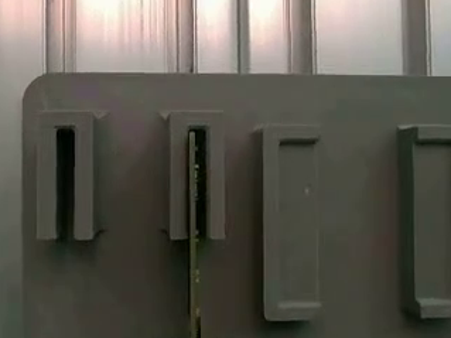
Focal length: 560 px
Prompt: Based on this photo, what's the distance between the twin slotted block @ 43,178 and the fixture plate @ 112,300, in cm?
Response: 4.6 cm

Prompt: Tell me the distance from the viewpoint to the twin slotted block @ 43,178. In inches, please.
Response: 6.1 in

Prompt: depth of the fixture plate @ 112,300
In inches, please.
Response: 6.9 in

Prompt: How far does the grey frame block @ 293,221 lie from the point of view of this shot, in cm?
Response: 16.9 cm

